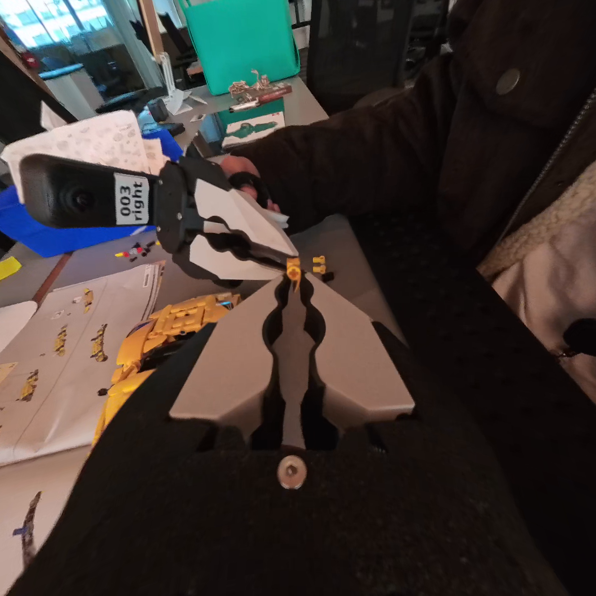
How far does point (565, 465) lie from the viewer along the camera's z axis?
6.11 inches

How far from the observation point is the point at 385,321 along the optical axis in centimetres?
26.3

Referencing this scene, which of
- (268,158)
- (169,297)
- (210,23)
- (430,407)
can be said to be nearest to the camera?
(430,407)

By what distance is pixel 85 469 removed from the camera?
54 millimetres

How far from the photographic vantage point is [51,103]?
111.4 cm

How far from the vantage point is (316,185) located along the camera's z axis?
301mm

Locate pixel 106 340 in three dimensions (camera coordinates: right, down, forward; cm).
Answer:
(-23.7, 5.3, 30.9)

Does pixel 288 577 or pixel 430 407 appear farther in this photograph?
pixel 430 407

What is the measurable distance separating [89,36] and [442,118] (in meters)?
7.729

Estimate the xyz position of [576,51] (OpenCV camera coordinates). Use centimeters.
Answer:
(18.4, -16.2, 16.5)

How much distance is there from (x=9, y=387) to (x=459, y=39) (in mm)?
581

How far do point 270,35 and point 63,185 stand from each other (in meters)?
1.257

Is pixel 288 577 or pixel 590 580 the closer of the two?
pixel 288 577

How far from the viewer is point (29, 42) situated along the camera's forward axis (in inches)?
167.05

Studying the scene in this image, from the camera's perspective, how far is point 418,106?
0.921ft

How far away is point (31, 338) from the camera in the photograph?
335 millimetres

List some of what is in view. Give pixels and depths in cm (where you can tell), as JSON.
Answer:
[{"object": "open instruction booklet", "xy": [80, 338], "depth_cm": 32.1}, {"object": "yellow lego car", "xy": [180, 325], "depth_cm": 25.6}, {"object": "blue bin", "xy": [48, 232]}]

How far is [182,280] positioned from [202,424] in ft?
1.114
